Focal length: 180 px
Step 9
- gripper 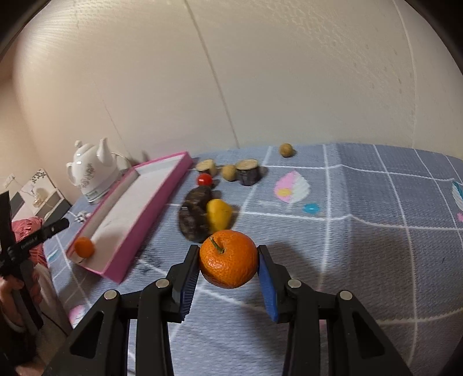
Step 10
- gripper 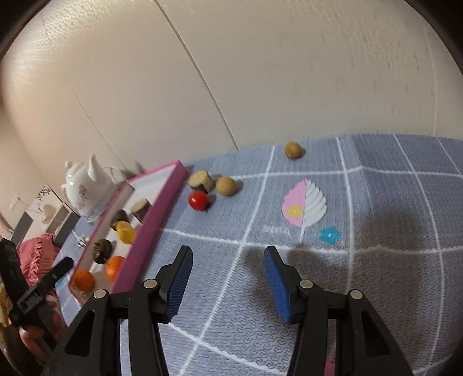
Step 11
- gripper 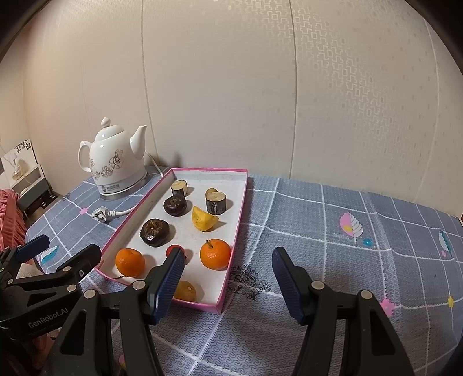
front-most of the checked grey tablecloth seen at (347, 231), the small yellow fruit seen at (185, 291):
small yellow fruit
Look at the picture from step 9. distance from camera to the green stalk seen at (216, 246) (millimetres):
101
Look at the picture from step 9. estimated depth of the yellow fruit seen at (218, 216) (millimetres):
197
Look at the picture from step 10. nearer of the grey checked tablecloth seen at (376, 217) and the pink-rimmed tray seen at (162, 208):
grey checked tablecloth
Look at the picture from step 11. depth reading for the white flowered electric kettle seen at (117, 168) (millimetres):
353
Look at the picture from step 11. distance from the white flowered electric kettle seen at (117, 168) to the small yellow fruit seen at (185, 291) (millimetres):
326
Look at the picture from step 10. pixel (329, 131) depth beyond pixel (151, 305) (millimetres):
169
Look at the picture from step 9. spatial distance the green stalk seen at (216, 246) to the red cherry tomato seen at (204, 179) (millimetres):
187
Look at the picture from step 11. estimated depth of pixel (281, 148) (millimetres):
384
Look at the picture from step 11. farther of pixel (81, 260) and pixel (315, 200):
pixel (315, 200)
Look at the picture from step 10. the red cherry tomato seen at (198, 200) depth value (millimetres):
230
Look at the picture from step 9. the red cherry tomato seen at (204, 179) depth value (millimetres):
276
